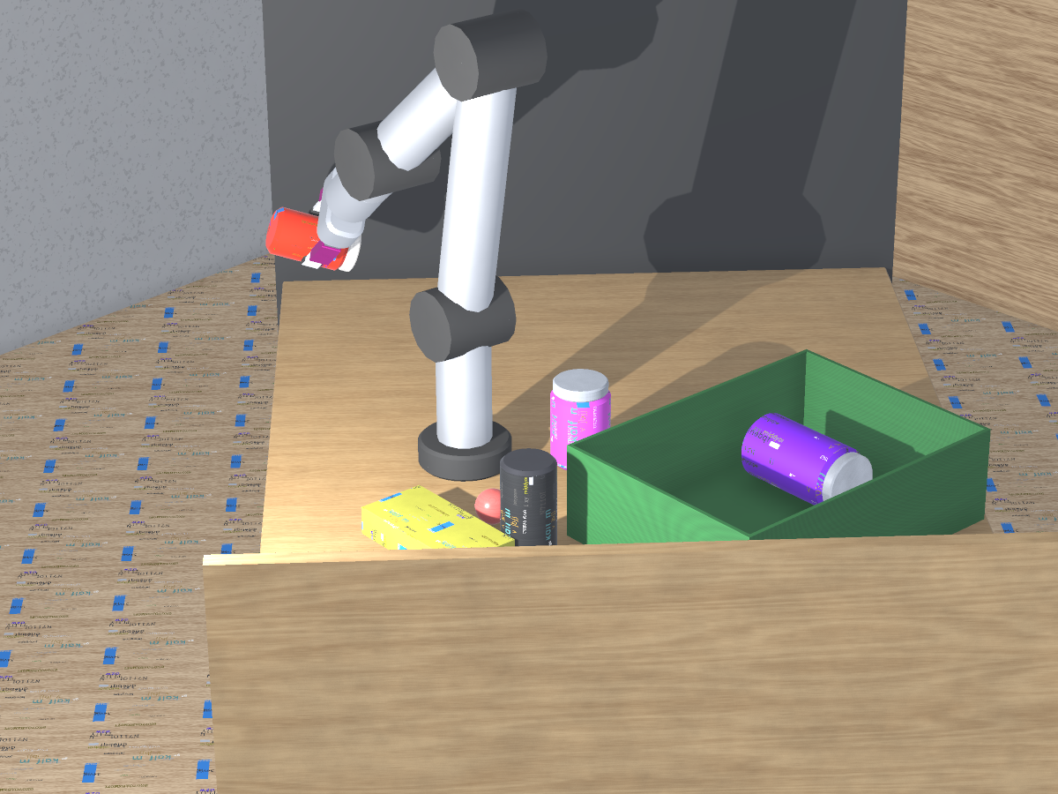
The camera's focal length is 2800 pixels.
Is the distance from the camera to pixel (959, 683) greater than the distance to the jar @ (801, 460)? No.
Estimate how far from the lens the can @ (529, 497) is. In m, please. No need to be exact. 3.2 meters.
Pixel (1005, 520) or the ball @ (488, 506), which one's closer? The ball @ (488, 506).
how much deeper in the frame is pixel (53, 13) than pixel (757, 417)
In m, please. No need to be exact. 2.3 meters.
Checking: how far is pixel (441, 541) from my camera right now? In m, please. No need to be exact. 3.2 meters.
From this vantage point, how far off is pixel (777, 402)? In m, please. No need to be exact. 3.5 meters.
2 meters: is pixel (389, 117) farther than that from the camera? Yes.
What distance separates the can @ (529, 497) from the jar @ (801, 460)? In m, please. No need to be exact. 0.4 meters.
